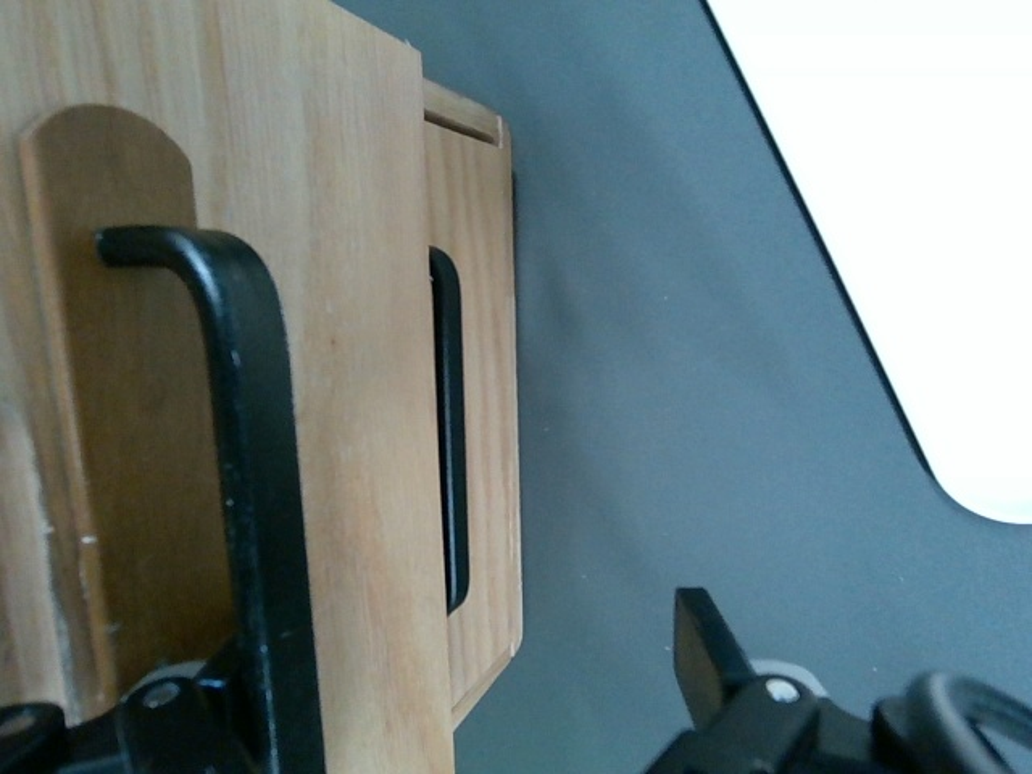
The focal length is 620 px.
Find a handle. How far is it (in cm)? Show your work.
Position in the image: (442, 270)
Opposite edges: (443, 251), (460, 604)
Size in pixels = sqrt((460 - 443)**2 + (604 - 251)**2) = 353 px
Real size ~ 15.7 cm
Depth = focal length * real size / size in pixels = 620 * 15.7 / 353 = 27.6 cm
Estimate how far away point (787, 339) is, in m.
0.33
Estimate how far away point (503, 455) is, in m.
0.38
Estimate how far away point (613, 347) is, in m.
0.37
